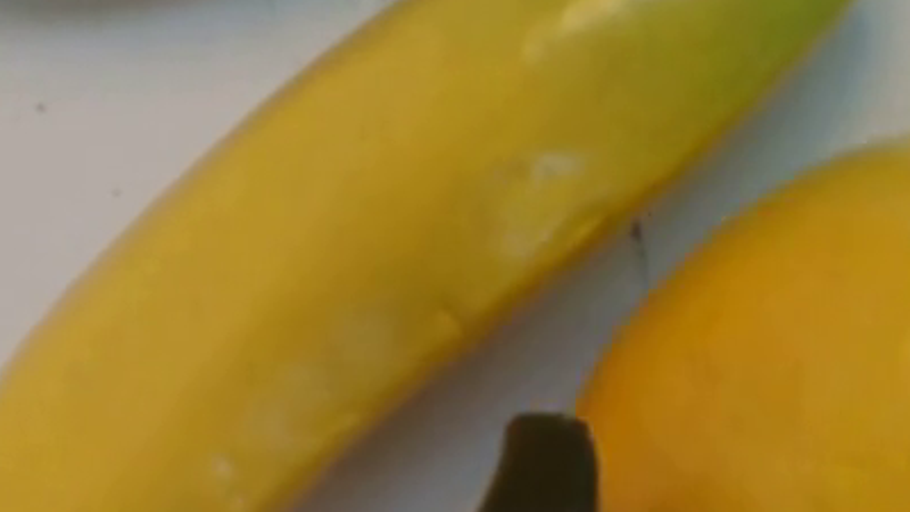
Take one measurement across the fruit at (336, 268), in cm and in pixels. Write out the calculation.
True span ≈ 3.2 cm
Edge pixels: (211, 154), (440, 363)
Span in pixels = √((440 - 211)² + (363 - 154)²) = 310 px
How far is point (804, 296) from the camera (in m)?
0.113
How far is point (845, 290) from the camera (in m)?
0.111
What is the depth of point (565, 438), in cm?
10.6
